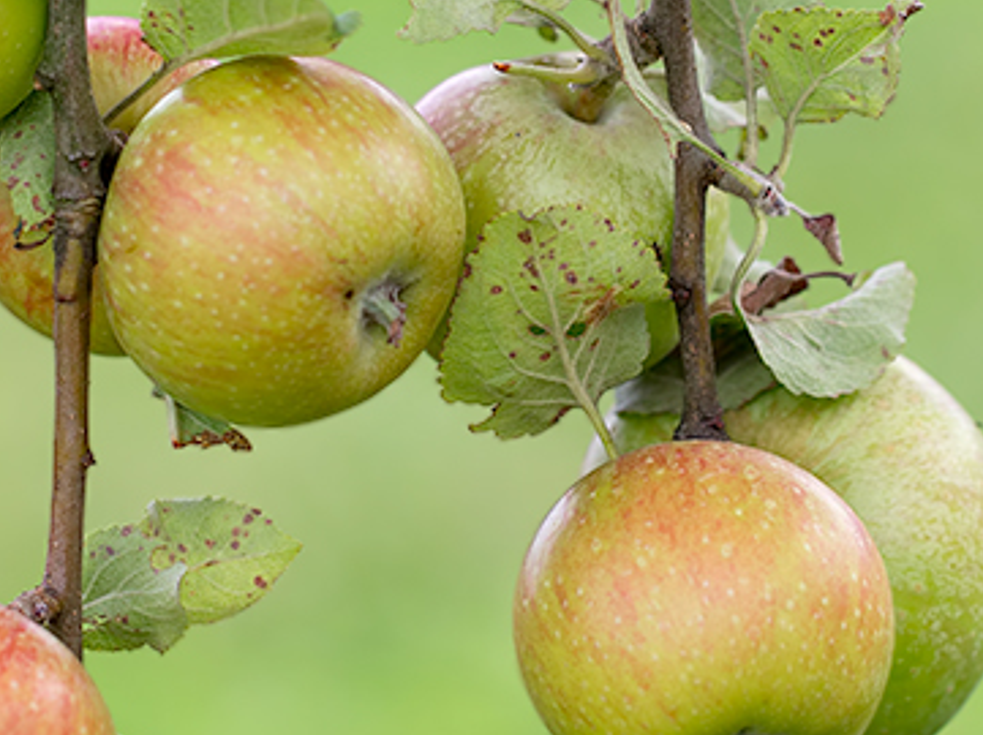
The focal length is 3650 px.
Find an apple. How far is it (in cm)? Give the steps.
Position in the image: (910, 532)
Opposite edges: (845, 396), (970, 690)
Apparent size = sqrt((970 - 845)^2 + (690 - 396)^2) = 319 px
Real size ≈ 6.3 cm
Distance from the camera = focal length * real size / apparent size = 3650 * 6.3 / 319 = 72.1 cm
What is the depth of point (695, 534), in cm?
64.9
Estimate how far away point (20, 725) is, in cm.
61.7
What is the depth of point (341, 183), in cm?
63.8
